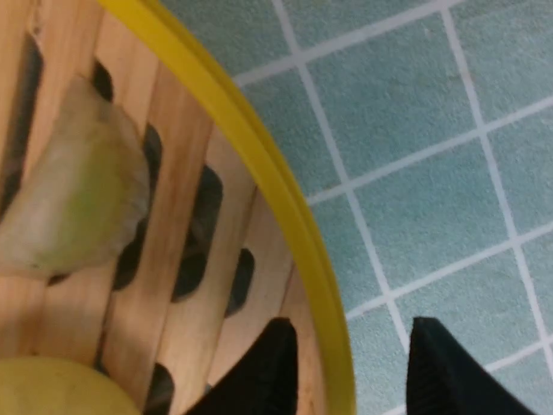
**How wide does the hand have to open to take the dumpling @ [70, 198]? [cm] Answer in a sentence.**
The true width of the dumpling @ [70, 198] is 2.5 centimeters.

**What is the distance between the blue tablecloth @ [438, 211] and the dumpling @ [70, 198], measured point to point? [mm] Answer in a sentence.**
The blue tablecloth @ [438, 211] and the dumpling @ [70, 198] sit about 107 millimeters from each other.

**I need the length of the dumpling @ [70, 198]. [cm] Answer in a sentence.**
The maximum extent of the dumpling @ [70, 198] is roughly 4.1 centimeters.

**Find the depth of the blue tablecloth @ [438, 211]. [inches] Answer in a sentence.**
The distance from the camera to the blue tablecloth @ [438, 211] is 6.9 inches.

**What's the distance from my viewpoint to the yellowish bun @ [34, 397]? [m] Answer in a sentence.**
In camera coordinates, the yellowish bun @ [34, 397] has a depth of 0.110 meters.

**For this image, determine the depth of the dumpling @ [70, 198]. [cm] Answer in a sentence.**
The dumpling @ [70, 198] appears at a camera distance of 11.3 centimeters.

